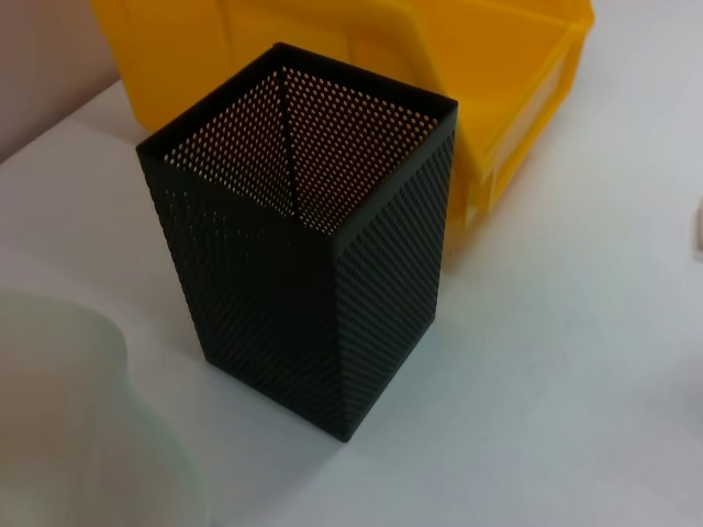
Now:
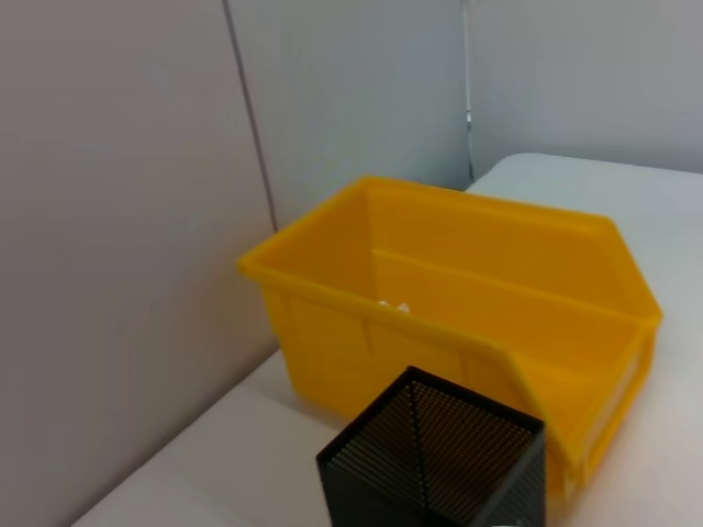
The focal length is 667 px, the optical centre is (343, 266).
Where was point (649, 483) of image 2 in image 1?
[556, 215]
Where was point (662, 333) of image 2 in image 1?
[579, 62]
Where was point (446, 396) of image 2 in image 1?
[327, 84]
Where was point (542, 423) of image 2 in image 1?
[452, 103]
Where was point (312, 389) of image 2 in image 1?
[160, 117]
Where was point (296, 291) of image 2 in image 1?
out of view
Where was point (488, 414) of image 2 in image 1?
[381, 102]
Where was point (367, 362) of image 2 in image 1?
[226, 67]
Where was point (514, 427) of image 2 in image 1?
[415, 116]
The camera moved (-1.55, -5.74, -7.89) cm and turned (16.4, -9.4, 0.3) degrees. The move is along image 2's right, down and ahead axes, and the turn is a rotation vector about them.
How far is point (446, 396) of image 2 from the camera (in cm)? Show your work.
Match in image 1: (327, 84)
Lens distortion: small
Corrected for the turn = (327, 84) rotated by (-16.4, 9.4, -0.3) degrees = (436, 279)
Parallax in y = 279 - 396 = -117 px
Pixels from centre = 279 - 266 = 13 px
Depth = (focal length * move down - pixels from centre * move ahead) / parallax = (667 * (-5.74) - 13 * (-7.89)) / (-117) = (-3828.58 - (-102.57)) / (-117) = -3726.01 / (-117) = 31.8 cm
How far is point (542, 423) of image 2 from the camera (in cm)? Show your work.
Match in image 1: (452, 103)
Lens distortion: small
Corrected for the turn = (452, 103) rotated by (-16.4, 9.4, -0.3) degrees = (564, 294)
Parallax in y = 294 - 423 = -129 px
Pixels from centre = 294 - 266 = 28 px
Depth = (focal length * move down - pixels from centre * move ahead) / parallax = (667 * (-5.74) - 28 * (-7.89)) / (-129) = (-3828.58 - (-220.92)) / (-129) = -3607.66 / (-129) = 28.0 cm
